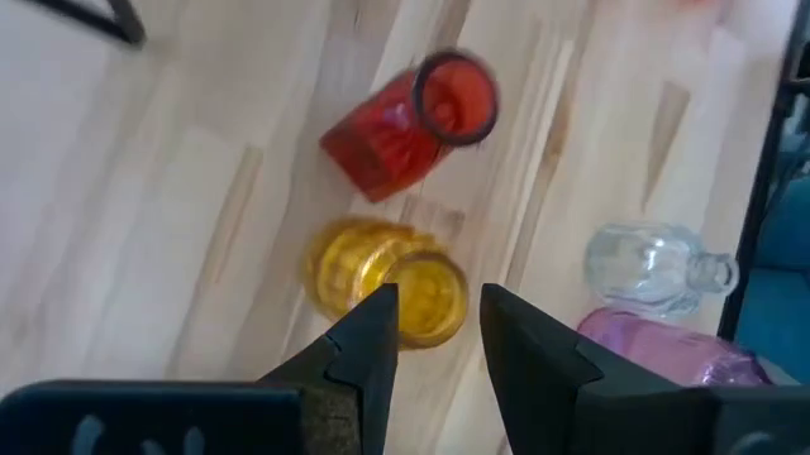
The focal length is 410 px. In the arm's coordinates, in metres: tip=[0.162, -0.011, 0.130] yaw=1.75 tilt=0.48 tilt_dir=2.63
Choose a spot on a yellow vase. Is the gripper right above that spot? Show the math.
Yellow vase: pixel (370, 252)
Spot straight below the gripper: (348, 266)
Error right in the image ≈ -0.007 m (as if seen from straight overhead; perspective puts the point's pixel right of the landing spot)
Error up in the image ≈ 0.012 m
Image right, in the arm's axes = (cos(yaw), sin(yaw)) = (cos(1.75), sin(1.75)) = (-0.178, 0.984)
Image up, in the arm's axes = (-sin(yaw), cos(yaw)) = (-0.984, -0.178)
Move = error right × image right + error up × image up = -0.007 × (-0.178, 0.984) + 0.012 × (-0.984, -0.178) = (-0.011, -0.009) m
Goal = tip + move = (0.162, -0.011) + (-0.011, -0.009) = (0.151, -0.020) m
Distance to move = √((-0.011)² + (-0.009)²) = 0.014 m
Lined up (within 0.02 m)? 0.014 < 0.02, so yes
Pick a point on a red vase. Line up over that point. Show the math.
Red vase: pixel (428, 115)
Spot straight below the gripper: (348, 266)
Error right in the image ≈ 0.010 m
Error up in the image ≈ 0.063 m
Image right, in the arm's axes = (cos(yaw), sin(yaw)) = (cos(1.75), sin(1.75)) = (-0.178, 0.984)
Image up, in the arm's axes = (-sin(yaw), cos(yaw)) = (-0.984, -0.178)
Move = error right × image right + error up × image up = 0.010 × (-0.178, 0.984) + 0.063 × (-0.984, -0.178) = (-0.064, -0.001) m
Goal = tip + move = (0.162, -0.011) + (-0.064, -0.001) = (0.098, -0.012) m
Distance to move = √((-0.064)² + (-0.001)²) = 0.064 m
Already lined up (within 0.02 m)? 0.064 ≥ 0.02, so no
